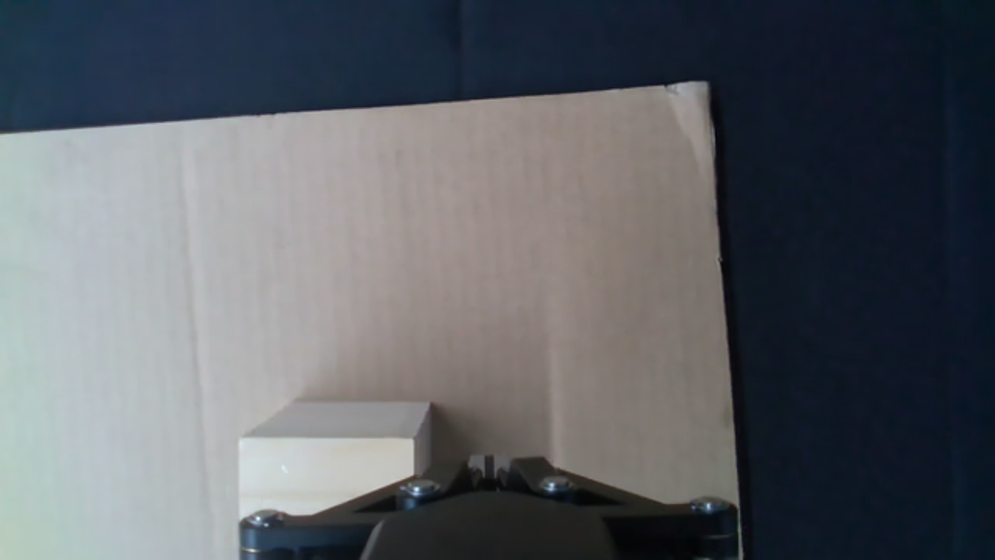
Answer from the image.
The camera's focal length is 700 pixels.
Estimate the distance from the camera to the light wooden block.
24.1 centimetres.

